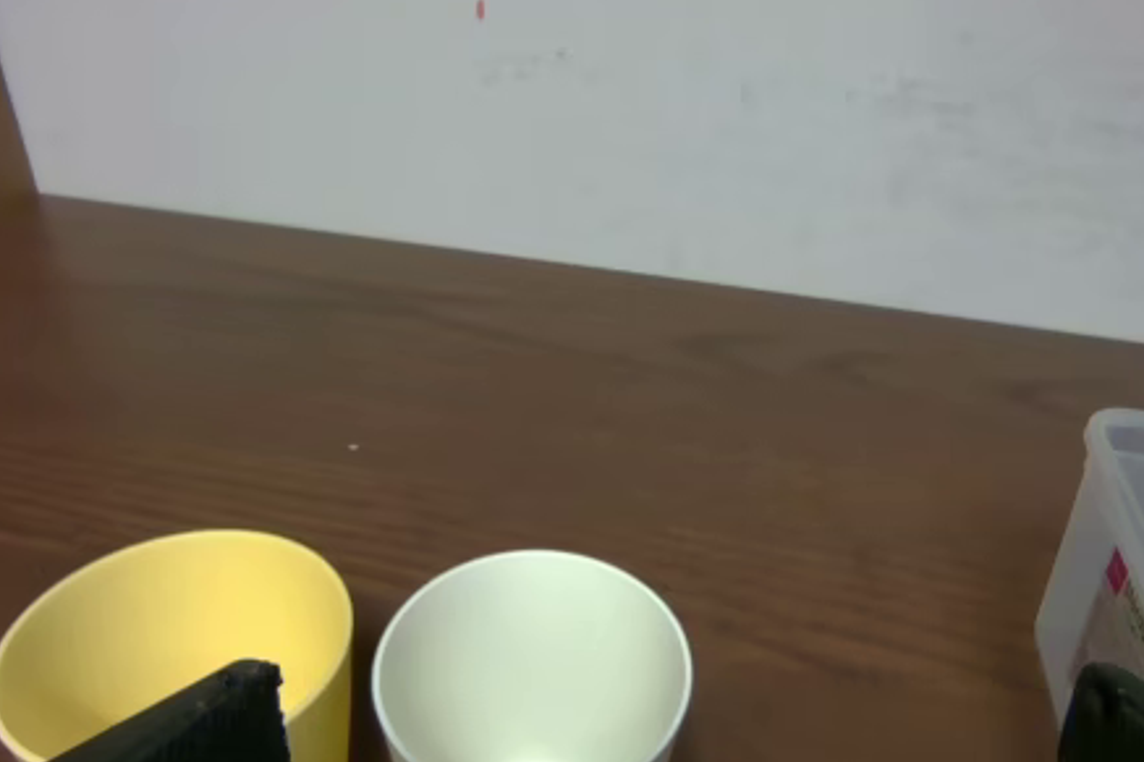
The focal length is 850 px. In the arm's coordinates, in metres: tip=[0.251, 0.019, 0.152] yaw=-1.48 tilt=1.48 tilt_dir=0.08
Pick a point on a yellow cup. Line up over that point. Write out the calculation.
Yellow cup: at (163, 655)
Spot straight below the gripper: below the image
Error right in the image ~ -0.127 m
Error up in the image ~ 0.103 m
Image right, in the arm's axes = (cos(yaw), sin(yaw)) = (cos(-1.48), sin(-1.48)) = (0.091, -0.996)
Image up, in the arm's axes = (-sin(yaw), cos(yaw)) = (0.996, 0.091)
Move = error right * image right + error up * image up = -0.127 * (0.091, -0.996) + 0.103 * (0.996, 0.091) = (0.091, 0.136) m
Target = tip + move = (0.251, 0.019) + (0.091, 0.136) = (0.342, 0.155) m
Length of the move = sqrt(0.091**2 + 0.136**2) = 0.164 m
Lined up before moving (within 0.02 m)? 0.164 >= 0.02, so no
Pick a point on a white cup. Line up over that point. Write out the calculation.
White cup: at (527, 705)
Spot straight below the gripper: below the image
Error right in the image ~ -0.025 m
Error up in the image ~ 0.108 m
Image right, in the arm's axes = (cos(yaw), sin(yaw)) = (cos(-1.48), sin(-1.48)) = (0.091, -0.996)
Image up, in the arm's axes = (-sin(yaw), cos(yaw)) = (0.996, 0.091)
Move = error right * image right + error up * image up = -0.025 * (0.091, -0.996) + 0.108 * (0.996, 0.091) = (0.105, 0.035) m
Target = tip + move = (0.251, 0.019) + (0.105, 0.035) = (0.356, 0.054) m
Length of the move = sqrt(0.105**2 + 0.035**2) = 0.111 m
Lined up before moving (within 0.02 m)? 0.111 >= 0.02, so no
